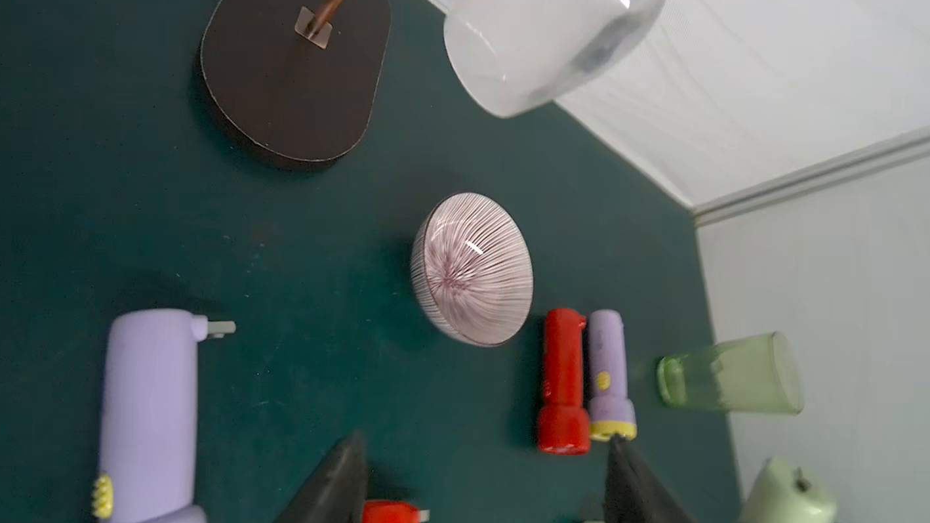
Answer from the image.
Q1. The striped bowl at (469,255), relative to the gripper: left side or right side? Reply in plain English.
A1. Left, that's it.

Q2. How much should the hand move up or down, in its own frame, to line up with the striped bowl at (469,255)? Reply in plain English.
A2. Move the gripper 4.5in down.

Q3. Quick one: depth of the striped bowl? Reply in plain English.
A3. Around 15.1in.

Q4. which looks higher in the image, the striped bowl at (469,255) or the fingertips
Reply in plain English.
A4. The striped bowl at (469,255) is higher in the image.

